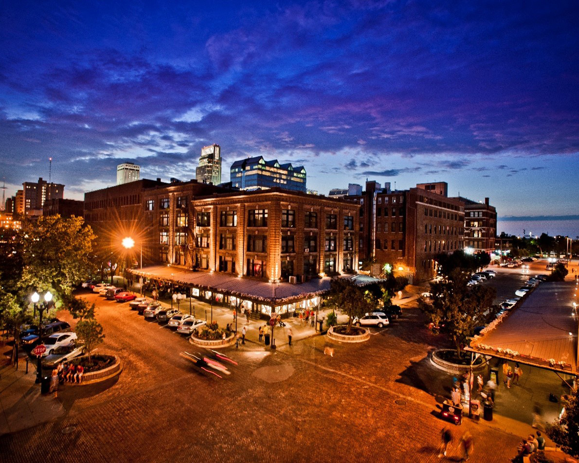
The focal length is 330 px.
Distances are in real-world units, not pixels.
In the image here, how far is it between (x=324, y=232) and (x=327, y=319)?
13866 millimetres

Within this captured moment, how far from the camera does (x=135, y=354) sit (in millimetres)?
24844

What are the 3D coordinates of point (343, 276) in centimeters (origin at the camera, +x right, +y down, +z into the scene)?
(747, 620, 4534)

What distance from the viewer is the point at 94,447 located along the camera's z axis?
1398cm

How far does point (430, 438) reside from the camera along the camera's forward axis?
14.9m

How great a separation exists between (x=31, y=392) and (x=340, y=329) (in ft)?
75.3

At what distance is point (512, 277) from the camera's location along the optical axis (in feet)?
245

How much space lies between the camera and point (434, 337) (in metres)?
30.2

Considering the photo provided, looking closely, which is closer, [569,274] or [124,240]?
[124,240]

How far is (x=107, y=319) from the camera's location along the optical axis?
34625mm

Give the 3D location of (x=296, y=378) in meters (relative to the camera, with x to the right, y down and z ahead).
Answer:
(0.42, 9.39, 21.00)

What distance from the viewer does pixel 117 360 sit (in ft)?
72.8

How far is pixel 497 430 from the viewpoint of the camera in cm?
1566

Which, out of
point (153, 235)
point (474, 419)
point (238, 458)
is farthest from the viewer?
point (153, 235)

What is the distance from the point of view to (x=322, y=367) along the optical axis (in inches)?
901

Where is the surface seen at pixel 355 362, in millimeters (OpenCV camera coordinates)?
(4792, 9531, 23922)

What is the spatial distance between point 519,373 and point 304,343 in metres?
15.2

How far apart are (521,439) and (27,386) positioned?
26.3 meters

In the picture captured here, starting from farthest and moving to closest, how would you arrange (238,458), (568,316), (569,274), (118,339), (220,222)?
(569,274)
(220,222)
(118,339)
(568,316)
(238,458)

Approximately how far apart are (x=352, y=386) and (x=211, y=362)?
397 inches

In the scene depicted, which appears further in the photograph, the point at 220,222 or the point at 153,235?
the point at 153,235

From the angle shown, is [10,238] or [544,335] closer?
[544,335]

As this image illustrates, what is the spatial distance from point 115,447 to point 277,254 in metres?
25.9
